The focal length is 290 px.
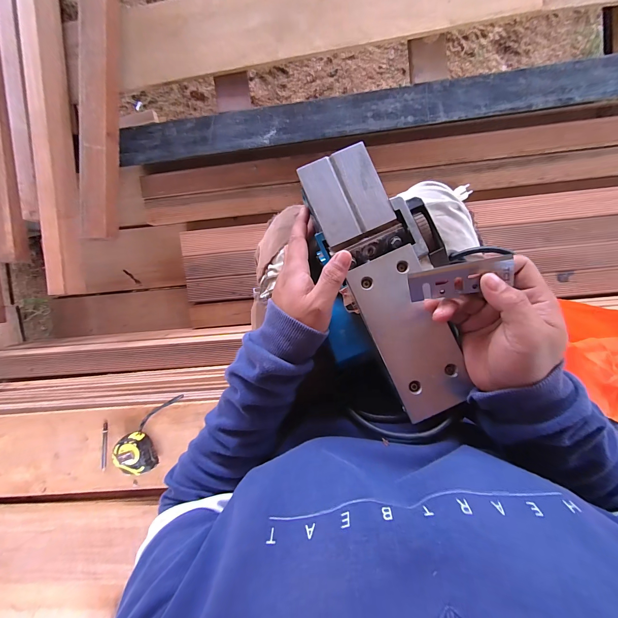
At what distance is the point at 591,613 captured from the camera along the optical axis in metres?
0.16

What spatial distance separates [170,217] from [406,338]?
0.83 m

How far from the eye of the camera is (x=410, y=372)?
0.29m

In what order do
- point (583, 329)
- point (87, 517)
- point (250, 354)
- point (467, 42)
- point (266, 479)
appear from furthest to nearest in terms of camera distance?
point (467, 42), point (87, 517), point (583, 329), point (250, 354), point (266, 479)

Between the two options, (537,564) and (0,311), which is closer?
(537,564)

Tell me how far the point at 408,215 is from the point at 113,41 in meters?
0.88

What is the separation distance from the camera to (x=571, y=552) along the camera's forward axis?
18.6cm

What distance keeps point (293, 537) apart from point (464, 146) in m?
0.95

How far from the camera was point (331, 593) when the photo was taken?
0.17 metres

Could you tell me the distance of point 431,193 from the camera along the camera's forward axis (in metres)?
0.38

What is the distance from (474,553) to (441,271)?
7.74 inches

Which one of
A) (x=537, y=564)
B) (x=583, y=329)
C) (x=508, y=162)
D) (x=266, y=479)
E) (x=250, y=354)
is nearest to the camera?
(x=537, y=564)

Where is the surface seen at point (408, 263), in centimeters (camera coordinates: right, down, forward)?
(10.1, -4.6, 29.5)

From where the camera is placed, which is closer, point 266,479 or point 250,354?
point 266,479

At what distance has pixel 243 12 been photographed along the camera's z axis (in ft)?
2.37

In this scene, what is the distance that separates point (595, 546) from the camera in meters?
0.19

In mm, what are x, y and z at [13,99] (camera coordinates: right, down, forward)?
(-698, -496, 687)

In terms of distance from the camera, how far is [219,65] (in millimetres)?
723

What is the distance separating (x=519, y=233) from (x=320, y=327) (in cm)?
82.9

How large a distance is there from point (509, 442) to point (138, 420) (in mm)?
661

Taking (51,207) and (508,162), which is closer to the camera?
(51,207)

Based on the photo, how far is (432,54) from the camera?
0.74 metres

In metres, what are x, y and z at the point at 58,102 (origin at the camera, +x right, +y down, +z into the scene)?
(-0.621, -0.511, 0.720)
